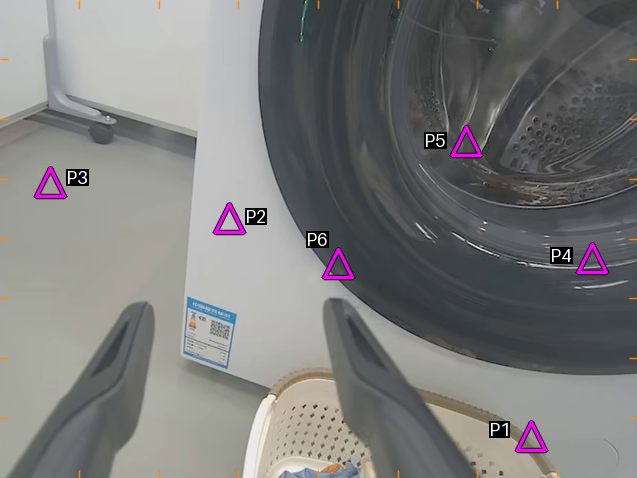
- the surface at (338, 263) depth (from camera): 14.8 inches
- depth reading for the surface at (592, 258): 14.0 inches
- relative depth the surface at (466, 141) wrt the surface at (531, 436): -4.3 inches
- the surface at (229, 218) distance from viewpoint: 15.8 inches
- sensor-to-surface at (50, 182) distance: 30.0 inches
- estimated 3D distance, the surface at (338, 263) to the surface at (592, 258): 7.1 inches
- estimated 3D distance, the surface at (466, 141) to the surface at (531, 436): 11.9 inches
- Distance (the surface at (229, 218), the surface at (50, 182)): 22.3 inches
